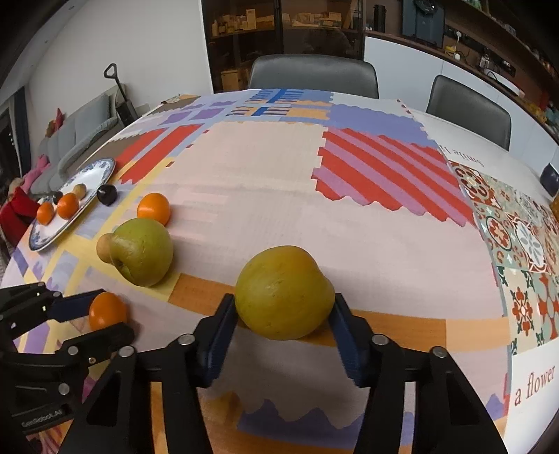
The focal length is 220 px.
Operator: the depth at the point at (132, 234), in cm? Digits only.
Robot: 11.1
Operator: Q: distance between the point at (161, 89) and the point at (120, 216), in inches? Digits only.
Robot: 73.7
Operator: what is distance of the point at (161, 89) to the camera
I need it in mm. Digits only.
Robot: 1278
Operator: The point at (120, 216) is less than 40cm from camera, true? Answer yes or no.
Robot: Yes.
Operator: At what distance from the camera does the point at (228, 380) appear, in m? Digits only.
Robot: 0.102
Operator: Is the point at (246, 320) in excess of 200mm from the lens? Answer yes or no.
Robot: No.
